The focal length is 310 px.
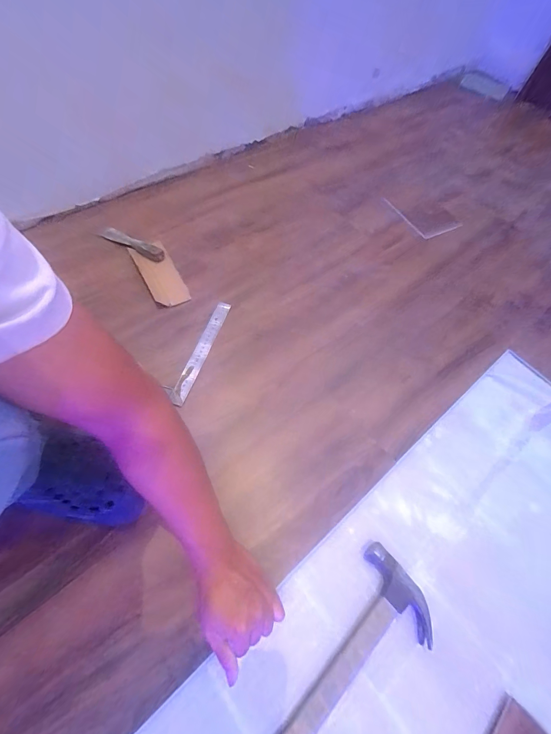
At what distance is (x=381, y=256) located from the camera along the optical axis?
77.3 centimetres

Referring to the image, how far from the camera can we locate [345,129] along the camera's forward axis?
42.58 inches

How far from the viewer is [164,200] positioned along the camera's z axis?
83.7cm

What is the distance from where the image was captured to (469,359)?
63.4 centimetres

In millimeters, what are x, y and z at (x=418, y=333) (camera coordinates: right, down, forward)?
(307, -72, 658)

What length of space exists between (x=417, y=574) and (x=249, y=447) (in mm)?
323

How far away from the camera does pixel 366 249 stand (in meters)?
0.78

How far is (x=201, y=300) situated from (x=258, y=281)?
0.14 metres

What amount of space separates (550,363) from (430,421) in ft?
1.05

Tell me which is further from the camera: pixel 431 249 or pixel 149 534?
pixel 431 249

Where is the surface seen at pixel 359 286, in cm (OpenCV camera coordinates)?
(19.5, -18.8, 71.5)

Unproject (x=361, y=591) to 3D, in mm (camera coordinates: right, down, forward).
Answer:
(126, 330, 450)

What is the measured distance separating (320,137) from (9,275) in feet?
3.58

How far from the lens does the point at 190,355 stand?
604 mm

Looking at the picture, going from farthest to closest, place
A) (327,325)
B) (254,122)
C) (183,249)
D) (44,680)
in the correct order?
(254,122), (183,249), (327,325), (44,680)

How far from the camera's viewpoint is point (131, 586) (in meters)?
0.42

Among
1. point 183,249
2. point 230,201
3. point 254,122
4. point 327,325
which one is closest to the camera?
point 327,325

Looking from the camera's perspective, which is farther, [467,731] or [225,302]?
[225,302]

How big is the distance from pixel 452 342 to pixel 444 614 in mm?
479

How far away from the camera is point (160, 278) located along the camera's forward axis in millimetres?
681

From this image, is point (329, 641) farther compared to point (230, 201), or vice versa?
point (230, 201)

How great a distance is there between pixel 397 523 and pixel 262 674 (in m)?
0.28

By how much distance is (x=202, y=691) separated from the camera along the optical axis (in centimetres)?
38.3
